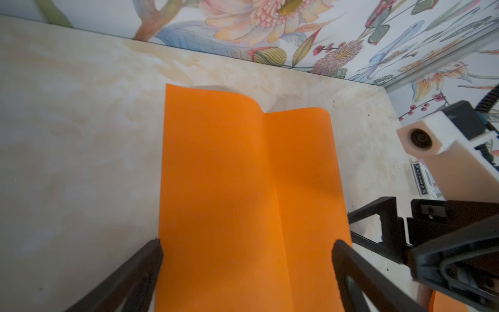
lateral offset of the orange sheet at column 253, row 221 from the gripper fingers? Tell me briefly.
5 mm to the right, more or less.

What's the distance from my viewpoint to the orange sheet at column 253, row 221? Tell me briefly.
129 mm from the camera.

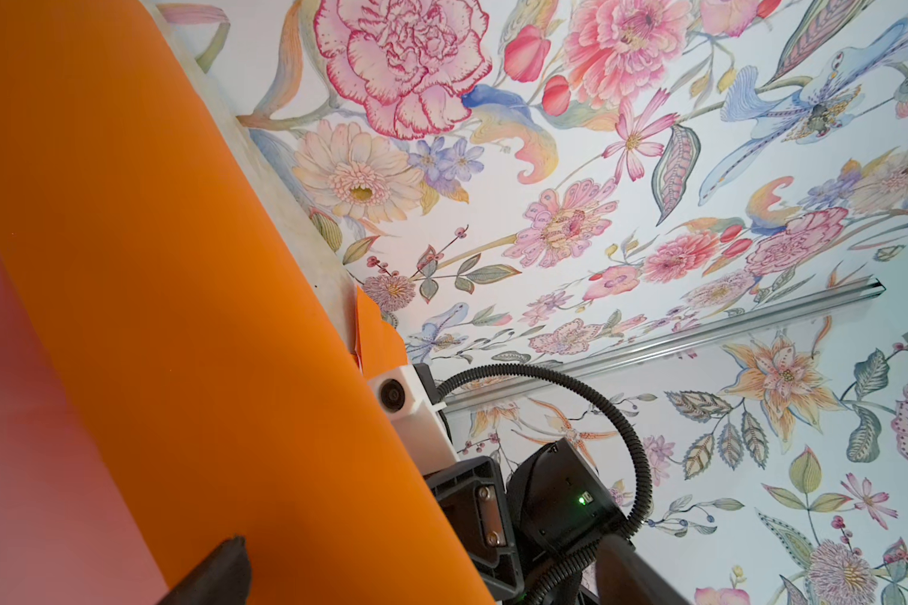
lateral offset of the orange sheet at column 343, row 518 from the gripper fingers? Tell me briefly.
21 mm to the left, more or less.

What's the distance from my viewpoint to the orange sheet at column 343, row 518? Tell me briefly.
104 mm from the camera.

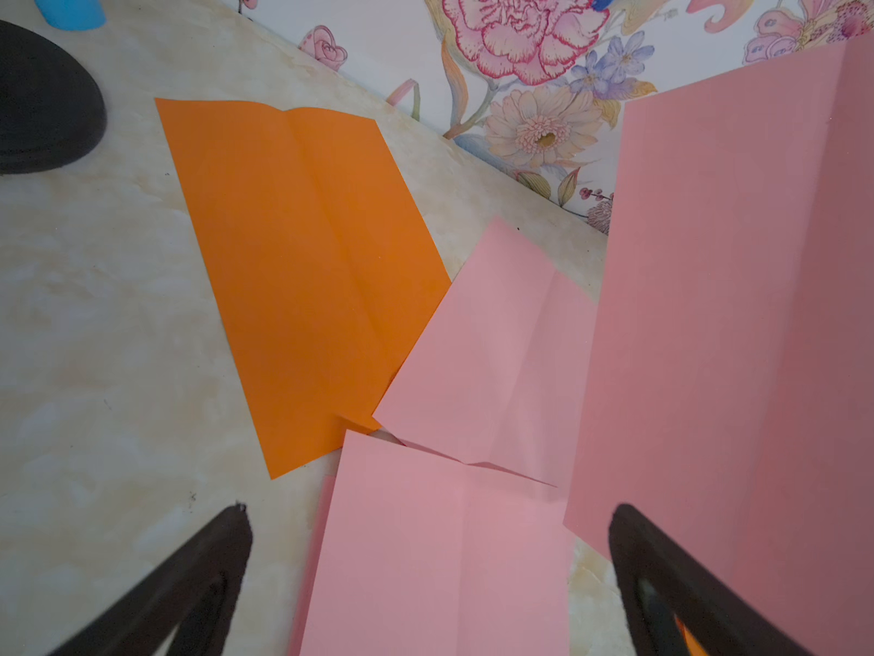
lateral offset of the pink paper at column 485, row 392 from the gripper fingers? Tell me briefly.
49 mm to the right, more or less.

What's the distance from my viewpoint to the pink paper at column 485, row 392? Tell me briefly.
335 mm from the camera.

